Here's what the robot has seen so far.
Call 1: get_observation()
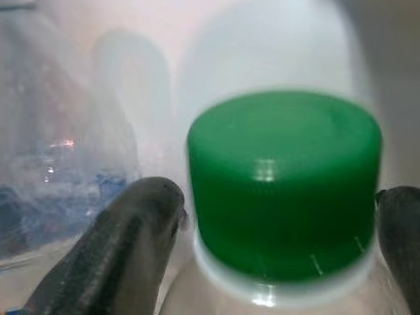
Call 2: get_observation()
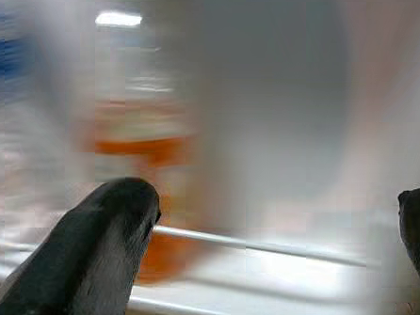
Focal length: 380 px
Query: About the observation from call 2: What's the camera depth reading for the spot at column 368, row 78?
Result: 0.191 meters.
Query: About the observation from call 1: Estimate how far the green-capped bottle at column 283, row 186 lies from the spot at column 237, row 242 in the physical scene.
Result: 0.013 meters.
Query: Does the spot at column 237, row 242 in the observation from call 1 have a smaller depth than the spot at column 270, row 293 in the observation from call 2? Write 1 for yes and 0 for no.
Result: 1
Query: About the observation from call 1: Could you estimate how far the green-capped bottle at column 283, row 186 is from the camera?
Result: 0.057 meters.
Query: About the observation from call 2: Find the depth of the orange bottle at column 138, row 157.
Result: 0.186 meters.
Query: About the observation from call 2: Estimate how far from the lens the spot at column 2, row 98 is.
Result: 0.200 meters.
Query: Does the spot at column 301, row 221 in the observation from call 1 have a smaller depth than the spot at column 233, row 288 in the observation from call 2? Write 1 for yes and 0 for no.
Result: 1
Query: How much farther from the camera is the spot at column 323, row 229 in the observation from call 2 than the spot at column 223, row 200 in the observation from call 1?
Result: 0.175 meters.
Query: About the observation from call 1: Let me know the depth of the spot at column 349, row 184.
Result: 0.060 meters.
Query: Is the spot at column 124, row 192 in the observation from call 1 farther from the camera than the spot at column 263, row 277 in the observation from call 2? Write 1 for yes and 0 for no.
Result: 0
